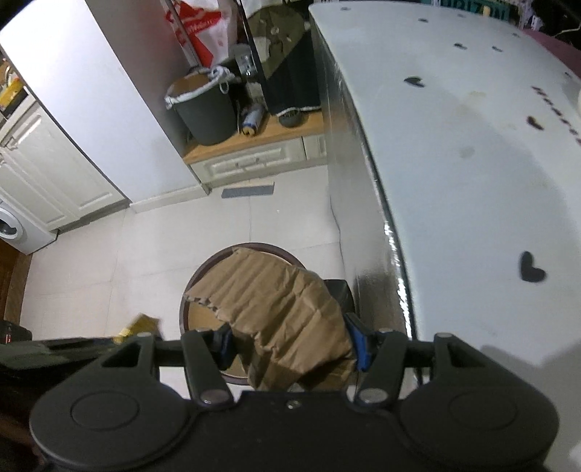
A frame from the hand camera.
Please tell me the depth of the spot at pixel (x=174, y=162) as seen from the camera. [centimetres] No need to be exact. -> About 103 cm.
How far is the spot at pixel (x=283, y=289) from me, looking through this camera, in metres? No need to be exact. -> Around 0.12 m.
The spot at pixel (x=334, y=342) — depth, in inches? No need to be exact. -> Somewhere near 4 in.
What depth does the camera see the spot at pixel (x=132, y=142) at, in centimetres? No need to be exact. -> 89 cm from the camera.
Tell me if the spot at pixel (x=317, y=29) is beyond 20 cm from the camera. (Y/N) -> Y
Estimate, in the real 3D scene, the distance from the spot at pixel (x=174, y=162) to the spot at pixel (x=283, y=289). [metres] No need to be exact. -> My estimate is 1.12 m.
